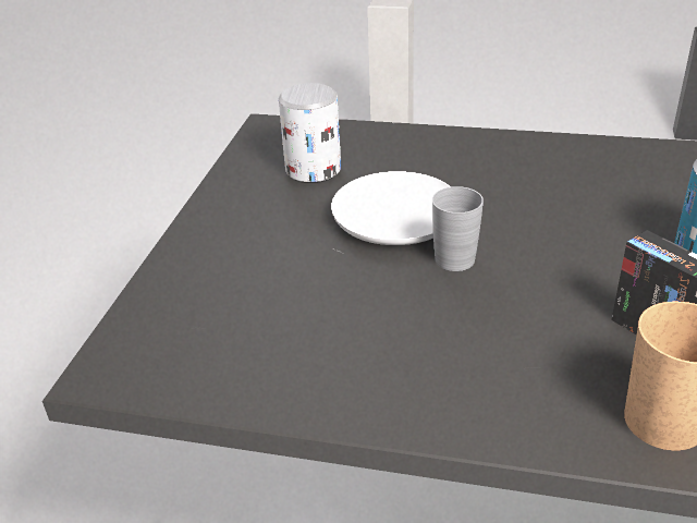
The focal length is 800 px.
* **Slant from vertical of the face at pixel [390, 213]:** 90°
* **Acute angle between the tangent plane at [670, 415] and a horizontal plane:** 87°
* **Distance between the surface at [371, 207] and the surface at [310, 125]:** 127 millimeters
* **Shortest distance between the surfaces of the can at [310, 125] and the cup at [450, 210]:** 205 millimeters
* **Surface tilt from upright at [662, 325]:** 2°
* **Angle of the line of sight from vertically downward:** 54°
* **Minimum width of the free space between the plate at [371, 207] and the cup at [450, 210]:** 9 millimeters
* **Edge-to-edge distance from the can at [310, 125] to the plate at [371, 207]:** 46 millimeters
